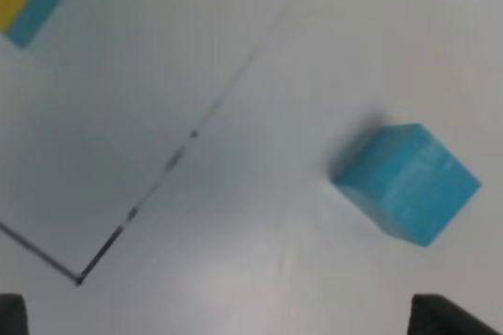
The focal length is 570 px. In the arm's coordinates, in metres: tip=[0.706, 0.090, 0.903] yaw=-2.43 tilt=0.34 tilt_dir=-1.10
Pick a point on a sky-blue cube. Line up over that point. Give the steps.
Sky-blue cube: at (405, 180)
Going straight down, the gripper lands at: (184, 209)
Offset right in the picture ≈ 0.098 m
Offset up in the picture ≈ 0.017 m
Picture right, in the arm's axes = (cos(yaw), sin(yaw)) = (cos(-2.43), sin(-2.43)) = (-0.757, -0.653)
Picture up, in the arm's axes = (-sin(yaw), cos(yaw)) = (0.653, -0.757)
Move = offset right · picture right + offset up · picture up = 0.098 · (-0.757, -0.653) + 0.017 · (0.653, -0.757) = (-0.063, -0.077) m
Target = tip + move = (0.706, 0.090) + (-0.063, -0.077) = (0.643, 0.013) m
Length of the move = √((-0.063)² + (-0.077)²) = 0.099 m
Lined up before the move (within 0.02 m)? 0.099 ≥ 0.02, so no
